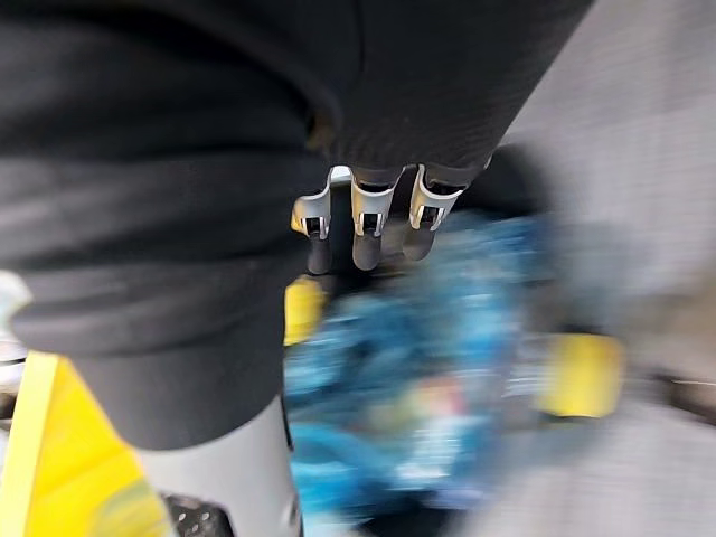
far object the spot at pixel (676, 274) vs the spot at pixel (253, 385) = spot at pixel (676, 274)
range to the spot at pixel (468, 338) (centimeters) = 36.9
lens-to-spot at pixel (371, 185) distance (centimeters) = 12.6
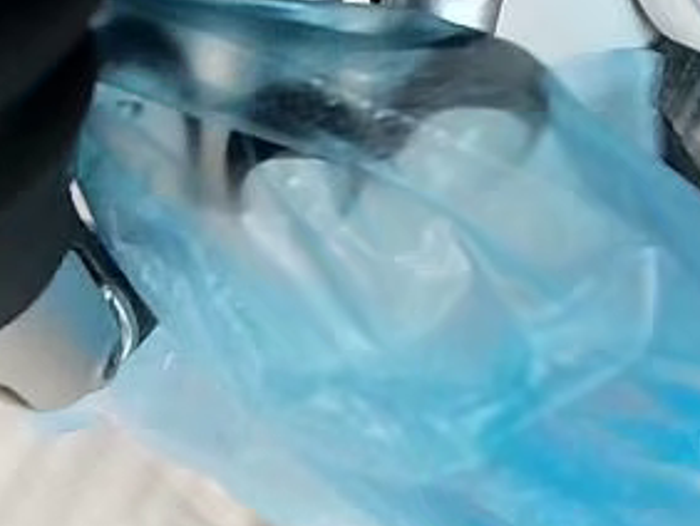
far object the spot at pixel (616, 227) vs the spot at pixel (299, 58) = spot at pixel (616, 227)
range to the spot at pixel (13, 477) (centimeters) = 107.2
lens-to-spot at pixel (112, 286) distance (centimeters) = 11.2
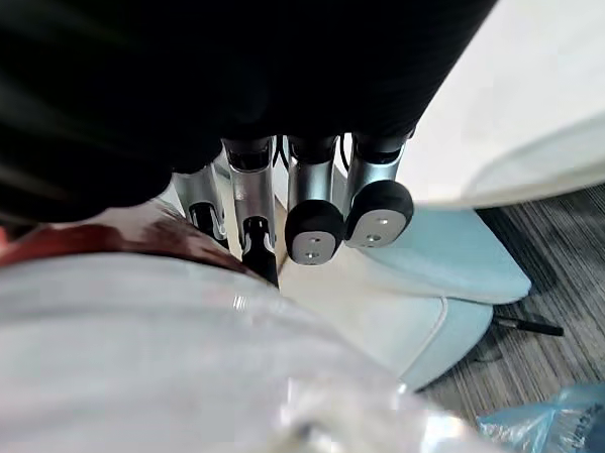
far object the spot at pixel (590, 64) vs the spot at pixel (249, 343) = spot at pixel (590, 64)
range to the spot at pixel (495, 84) (centimeters) = 16.8
lens-to-spot at pixel (499, 342) distance (centimeters) = 68.2
